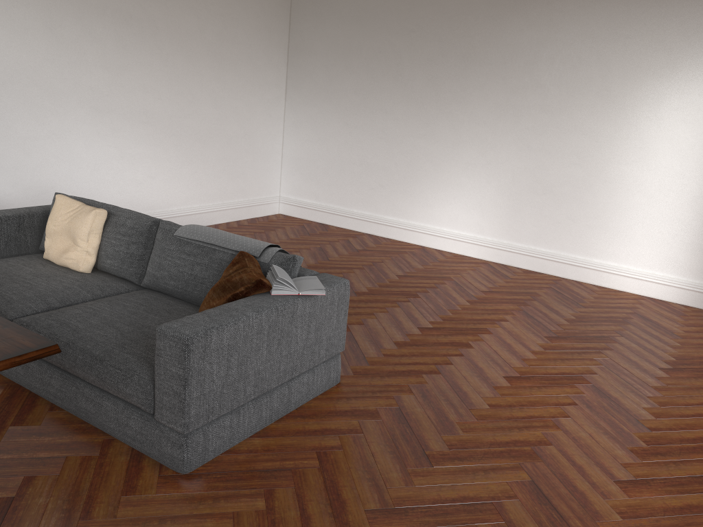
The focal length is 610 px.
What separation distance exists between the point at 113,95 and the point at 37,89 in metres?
0.77

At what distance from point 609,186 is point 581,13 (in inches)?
67.4

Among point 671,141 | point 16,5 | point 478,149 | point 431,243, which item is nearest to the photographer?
point 16,5

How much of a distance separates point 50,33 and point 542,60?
4641mm

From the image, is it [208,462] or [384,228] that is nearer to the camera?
[208,462]

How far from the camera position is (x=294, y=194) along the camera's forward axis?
826 centimetres

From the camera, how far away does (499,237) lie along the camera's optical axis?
6811 mm

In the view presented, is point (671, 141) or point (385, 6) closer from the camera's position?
point (671, 141)

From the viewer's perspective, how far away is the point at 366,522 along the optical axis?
2458mm

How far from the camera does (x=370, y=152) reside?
7494 mm

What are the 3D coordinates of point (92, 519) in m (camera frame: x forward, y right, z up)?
(2.33, -0.99, -0.93)

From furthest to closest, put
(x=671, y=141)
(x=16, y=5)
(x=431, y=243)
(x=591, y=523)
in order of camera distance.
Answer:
1. (x=431, y=243)
2. (x=671, y=141)
3. (x=16, y=5)
4. (x=591, y=523)

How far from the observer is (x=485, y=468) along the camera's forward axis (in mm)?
2908

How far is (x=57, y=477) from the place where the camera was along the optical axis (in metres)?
2.55

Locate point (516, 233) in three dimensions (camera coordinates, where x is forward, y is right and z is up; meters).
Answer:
(6.70, 1.82, 0.47)

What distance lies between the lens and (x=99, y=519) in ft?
7.65

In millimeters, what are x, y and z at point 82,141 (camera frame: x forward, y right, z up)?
(5726, -2535, 1278)

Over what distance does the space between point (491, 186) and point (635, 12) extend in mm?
2119

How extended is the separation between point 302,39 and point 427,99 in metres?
1.94

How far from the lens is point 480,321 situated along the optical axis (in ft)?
16.1

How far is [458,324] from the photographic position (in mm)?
4790

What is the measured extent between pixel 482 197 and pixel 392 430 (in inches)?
166
